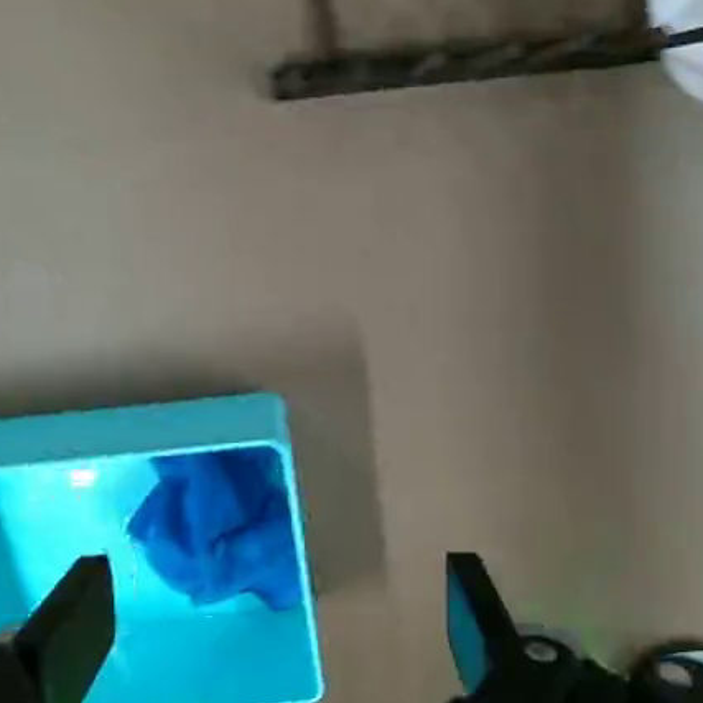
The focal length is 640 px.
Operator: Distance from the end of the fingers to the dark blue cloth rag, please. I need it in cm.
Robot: approx 35.8 cm
